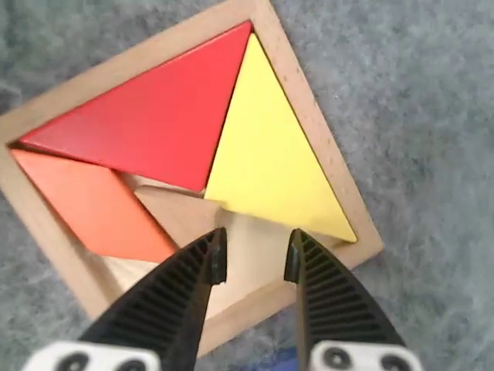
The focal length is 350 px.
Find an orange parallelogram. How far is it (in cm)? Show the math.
Pixel: (96, 204)
Opposite edges: (65, 224), (122, 177)
Size in pixels = √((122 - 65)² + (224 - 177)²) = 74 px
Real size ≈ 2.8 cm
Depth = focal length × real size / size in pixels = 350 × 2.8 / 74 = 13.2 cm
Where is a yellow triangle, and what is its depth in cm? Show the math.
Pixel: (266, 154)
Opposite edges: (207, 186), (305, 137)
Size in pixels = √((305 - 207)² + (186 - 137)²) = 110 px
Real size ≈ 4.5 cm
Depth = focal length × real size / size in pixels = 350 × 4.5 / 110 = 14.3 cm
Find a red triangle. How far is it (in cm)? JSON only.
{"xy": [147, 127], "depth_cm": 13.5}
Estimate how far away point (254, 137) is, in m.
0.14
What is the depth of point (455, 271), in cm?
17.3
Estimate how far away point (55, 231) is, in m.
0.14
